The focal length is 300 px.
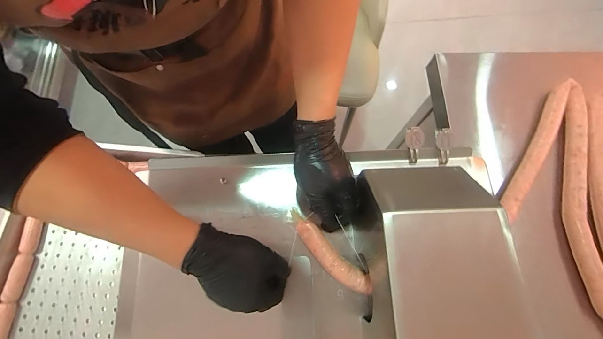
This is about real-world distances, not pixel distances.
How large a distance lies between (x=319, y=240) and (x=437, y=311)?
174 millimetres

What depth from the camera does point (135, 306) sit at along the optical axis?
0.394m

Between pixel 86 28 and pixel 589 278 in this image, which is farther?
pixel 589 278

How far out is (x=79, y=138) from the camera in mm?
309

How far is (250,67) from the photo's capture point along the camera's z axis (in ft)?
1.746

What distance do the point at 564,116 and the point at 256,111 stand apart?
54.9 cm

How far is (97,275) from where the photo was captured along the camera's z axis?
633mm

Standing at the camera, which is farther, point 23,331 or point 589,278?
point 23,331

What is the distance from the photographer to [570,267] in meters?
0.438

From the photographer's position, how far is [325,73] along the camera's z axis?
1.128 feet

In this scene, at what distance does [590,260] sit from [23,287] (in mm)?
1000

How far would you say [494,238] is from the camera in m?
0.281

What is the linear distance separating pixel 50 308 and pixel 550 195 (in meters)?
0.956

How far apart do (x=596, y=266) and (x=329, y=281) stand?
14.55 inches

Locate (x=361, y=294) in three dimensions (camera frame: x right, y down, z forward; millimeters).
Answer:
(79, 165, 396)

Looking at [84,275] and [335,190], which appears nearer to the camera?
[335,190]

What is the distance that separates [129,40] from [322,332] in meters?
0.406

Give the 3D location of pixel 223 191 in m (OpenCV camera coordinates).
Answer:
(-0.115, 0.033, 0.439)

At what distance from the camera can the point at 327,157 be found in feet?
1.191

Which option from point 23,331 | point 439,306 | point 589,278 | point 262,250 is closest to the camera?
point 439,306

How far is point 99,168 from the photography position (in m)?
0.295

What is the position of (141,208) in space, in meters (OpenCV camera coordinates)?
(-0.159, 0.039, 0.297)

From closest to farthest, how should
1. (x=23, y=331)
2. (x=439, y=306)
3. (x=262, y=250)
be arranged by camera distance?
(x=439, y=306), (x=262, y=250), (x=23, y=331)
